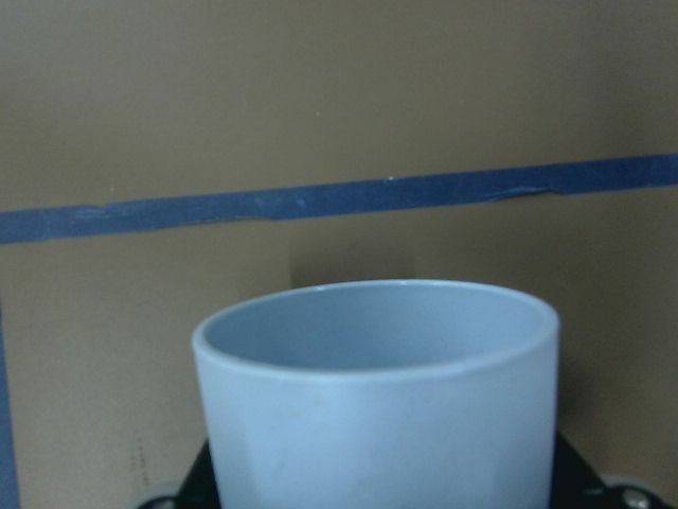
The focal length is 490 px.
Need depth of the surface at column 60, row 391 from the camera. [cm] 15.3 cm
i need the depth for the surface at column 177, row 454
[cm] 15.3 cm
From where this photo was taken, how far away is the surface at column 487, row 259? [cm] 15.4 cm
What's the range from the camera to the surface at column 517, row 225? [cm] 15.4 cm
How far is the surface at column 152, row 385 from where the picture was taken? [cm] 15.3 cm
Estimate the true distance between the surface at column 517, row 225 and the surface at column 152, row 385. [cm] 12.4 cm
